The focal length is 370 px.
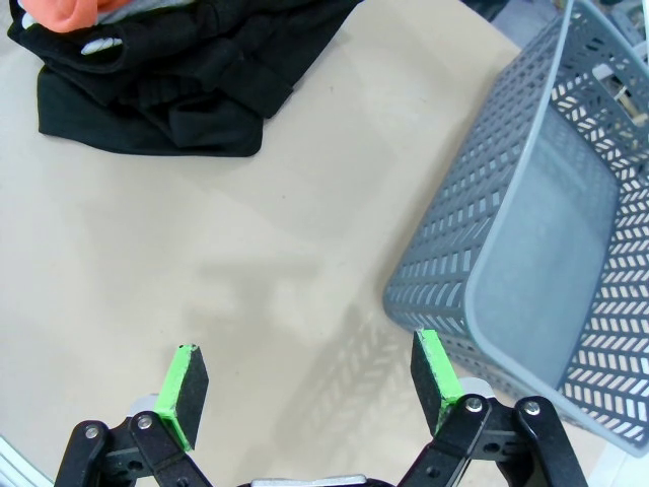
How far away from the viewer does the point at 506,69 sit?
28.3cm

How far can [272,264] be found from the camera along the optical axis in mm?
249

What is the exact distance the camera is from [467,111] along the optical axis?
298mm

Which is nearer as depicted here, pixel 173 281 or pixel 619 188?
pixel 173 281

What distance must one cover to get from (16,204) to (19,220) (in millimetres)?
14

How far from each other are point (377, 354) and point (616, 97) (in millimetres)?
331

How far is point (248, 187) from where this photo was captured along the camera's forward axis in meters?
0.252

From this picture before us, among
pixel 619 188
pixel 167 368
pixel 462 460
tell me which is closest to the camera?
pixel 462 460

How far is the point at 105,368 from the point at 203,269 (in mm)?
102

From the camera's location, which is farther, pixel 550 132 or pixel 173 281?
pixel 550 132

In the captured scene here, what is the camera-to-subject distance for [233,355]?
0.776ft

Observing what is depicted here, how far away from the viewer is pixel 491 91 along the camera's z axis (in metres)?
0.299

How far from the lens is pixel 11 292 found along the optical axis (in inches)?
8.10

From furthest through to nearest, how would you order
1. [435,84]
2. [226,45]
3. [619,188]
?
1. [619,188]
2. [435,84]
3. [226,45]

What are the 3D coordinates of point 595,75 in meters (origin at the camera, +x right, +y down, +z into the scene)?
(0.257, -0.165, 0.252)

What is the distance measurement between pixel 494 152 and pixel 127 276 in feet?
0.813

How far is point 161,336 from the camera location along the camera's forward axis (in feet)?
0.749

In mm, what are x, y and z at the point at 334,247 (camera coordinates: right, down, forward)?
(7, -2, 259)

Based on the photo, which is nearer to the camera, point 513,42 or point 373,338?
point 373,338

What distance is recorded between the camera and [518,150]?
0.158 m

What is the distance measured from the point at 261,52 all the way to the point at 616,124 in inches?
13.71

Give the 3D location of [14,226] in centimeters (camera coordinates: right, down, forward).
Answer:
(-23.8, -1.8, 21.1)

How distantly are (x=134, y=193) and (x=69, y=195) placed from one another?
55mm
